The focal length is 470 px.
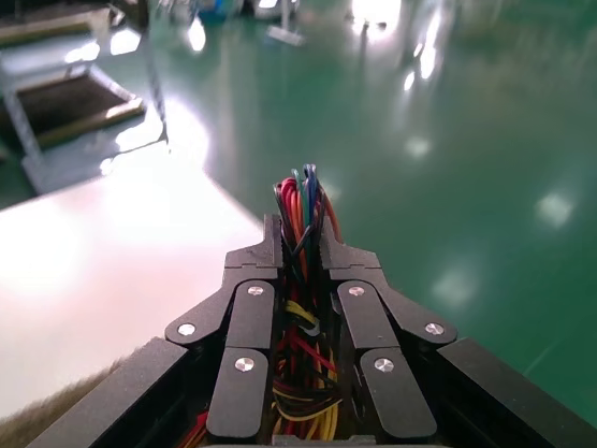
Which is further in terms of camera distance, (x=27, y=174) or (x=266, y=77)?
(x=266, y=77)

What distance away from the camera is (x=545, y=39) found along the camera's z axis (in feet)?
11.21

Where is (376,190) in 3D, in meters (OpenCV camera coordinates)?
(0.332, -0.144, 2.052)

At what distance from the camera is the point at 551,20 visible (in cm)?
371.9

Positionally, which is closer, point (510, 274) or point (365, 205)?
point (510, 274)

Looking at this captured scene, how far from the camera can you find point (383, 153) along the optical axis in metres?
2.29

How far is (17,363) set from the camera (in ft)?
2.18

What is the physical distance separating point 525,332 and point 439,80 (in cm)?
186.7

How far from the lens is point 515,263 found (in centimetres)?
169.8

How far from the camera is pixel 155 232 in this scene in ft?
2.90

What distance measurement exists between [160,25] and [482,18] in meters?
2.64

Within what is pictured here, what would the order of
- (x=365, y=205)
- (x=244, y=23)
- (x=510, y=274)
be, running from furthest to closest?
(x=244, y=23) → (x=365, y=205) → (x=510, y=274)

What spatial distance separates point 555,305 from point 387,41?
246.3cm

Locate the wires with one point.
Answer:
(302, 203)

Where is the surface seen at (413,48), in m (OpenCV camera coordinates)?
(0.793, -1.211, 3.289)

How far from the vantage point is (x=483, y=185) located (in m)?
2.06

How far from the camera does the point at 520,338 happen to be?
1453mm

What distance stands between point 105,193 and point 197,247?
0.29 m
